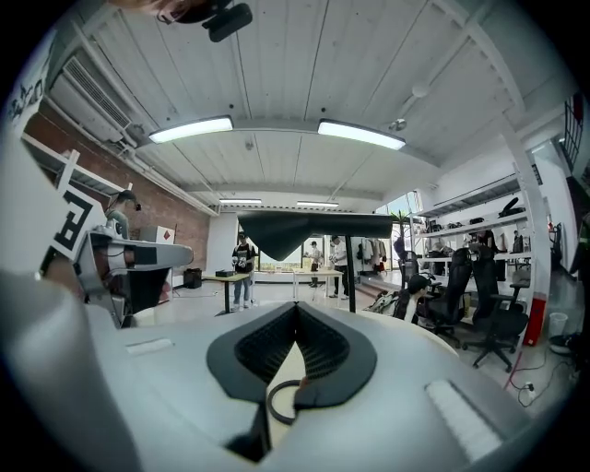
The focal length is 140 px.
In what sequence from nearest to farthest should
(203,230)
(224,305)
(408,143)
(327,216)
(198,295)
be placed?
(327,216), (408,143), (224,305), (198,295), (203,230)

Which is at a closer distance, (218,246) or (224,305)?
(224,305)

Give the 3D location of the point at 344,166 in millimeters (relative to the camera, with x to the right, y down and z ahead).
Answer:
(808, -1193, 2178)

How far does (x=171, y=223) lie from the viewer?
249.4cm

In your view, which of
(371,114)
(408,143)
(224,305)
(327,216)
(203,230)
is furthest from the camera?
(203,230)

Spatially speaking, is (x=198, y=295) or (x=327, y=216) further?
(x=198, y=295)

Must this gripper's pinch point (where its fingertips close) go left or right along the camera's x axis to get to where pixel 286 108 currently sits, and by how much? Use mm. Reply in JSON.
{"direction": "left", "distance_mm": 108}

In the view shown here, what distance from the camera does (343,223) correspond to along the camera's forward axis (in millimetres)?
203

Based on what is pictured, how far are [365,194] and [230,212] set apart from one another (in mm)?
3792

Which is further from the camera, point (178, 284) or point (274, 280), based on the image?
point (274, 280)

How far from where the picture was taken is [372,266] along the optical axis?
13.479 ft

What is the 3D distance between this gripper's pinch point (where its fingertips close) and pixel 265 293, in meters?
3.216

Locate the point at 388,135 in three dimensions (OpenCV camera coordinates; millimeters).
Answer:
(946, -1036, 1104)

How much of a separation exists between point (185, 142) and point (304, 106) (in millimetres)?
1734

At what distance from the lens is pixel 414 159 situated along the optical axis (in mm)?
1539

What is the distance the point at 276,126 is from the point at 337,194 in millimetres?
2063

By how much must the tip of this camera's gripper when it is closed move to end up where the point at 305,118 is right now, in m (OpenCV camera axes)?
(0.101, -1.371, 1.182)

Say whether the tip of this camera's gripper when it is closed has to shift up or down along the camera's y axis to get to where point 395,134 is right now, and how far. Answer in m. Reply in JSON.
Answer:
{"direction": "up", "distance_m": 1.337}

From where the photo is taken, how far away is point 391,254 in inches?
168.29

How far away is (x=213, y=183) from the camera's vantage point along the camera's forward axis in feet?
9.107

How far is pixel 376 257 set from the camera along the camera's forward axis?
158.81 inches

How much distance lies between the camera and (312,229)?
214mm

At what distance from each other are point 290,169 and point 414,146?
199.4 centimetres

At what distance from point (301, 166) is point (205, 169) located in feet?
5.976

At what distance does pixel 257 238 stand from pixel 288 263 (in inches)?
161.13

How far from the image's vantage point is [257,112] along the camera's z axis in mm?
1200

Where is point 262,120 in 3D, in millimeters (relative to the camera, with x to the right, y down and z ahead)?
(-391, -1297, 1273)
